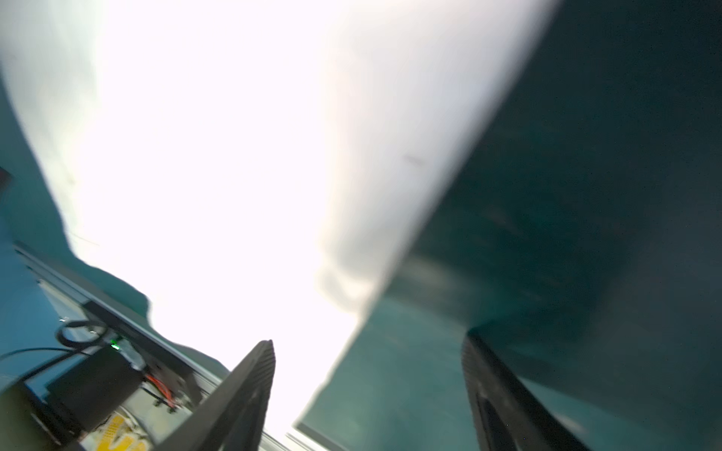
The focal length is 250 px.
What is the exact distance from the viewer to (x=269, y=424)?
0.212 meters

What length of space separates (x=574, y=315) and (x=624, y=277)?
0.016 meters

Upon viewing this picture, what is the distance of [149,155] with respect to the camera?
4.19 inches

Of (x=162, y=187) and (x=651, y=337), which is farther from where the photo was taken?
(x=162, y=187)

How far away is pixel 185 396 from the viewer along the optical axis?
248mm

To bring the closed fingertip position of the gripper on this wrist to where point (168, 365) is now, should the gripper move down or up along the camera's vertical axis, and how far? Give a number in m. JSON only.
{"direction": "down", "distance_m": 0.086}

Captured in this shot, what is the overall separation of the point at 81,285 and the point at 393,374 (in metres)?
0.390

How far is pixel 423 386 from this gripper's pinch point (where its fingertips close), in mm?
42

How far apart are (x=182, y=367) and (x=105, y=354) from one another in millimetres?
91

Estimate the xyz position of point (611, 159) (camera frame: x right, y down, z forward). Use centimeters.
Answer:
(5.7, -1.1, 5.8)

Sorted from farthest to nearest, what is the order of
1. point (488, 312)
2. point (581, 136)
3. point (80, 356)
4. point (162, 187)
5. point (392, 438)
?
1. point (80, 356)
2. point (392, 438)
3. point (162, 187)
4. point (488, 312)
5. point (581, 136)

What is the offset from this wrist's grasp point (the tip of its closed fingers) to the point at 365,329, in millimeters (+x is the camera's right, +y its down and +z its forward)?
(3, 0, 22)

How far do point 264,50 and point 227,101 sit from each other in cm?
2.1

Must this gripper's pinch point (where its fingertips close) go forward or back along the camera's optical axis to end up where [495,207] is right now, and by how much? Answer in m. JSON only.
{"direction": "back", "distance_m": 0.022}

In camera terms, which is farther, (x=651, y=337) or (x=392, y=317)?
(x=392, y=317)

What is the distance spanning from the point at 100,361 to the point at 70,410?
4.1 centimetres

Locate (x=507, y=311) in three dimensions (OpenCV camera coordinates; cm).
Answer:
(4.8, 3.1, 8.3)

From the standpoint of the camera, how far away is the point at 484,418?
3.29 inches

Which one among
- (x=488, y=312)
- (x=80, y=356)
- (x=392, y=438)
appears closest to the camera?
(x=488, y=312)

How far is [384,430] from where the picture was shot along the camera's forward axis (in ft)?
0.465

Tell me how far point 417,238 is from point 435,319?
0.033 meters

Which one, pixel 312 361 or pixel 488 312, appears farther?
pixel 312 361

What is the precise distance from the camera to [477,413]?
3.46 inches

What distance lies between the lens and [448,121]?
0.222 ft

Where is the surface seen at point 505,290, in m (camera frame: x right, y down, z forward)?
(0.046, 0.023, 0.081)

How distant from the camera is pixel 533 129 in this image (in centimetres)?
6.2

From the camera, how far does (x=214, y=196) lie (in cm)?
10.4
